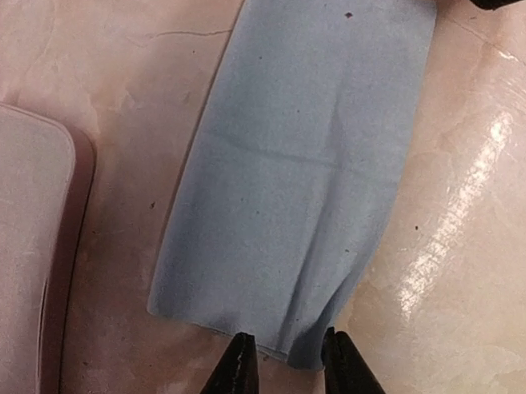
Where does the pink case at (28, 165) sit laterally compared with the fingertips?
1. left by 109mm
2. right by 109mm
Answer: 1
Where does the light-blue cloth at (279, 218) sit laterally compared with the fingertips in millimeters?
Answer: left by 3mm
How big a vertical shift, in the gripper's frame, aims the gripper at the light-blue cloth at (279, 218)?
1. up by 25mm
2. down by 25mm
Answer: 1
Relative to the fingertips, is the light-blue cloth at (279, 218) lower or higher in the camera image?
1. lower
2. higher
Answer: 2
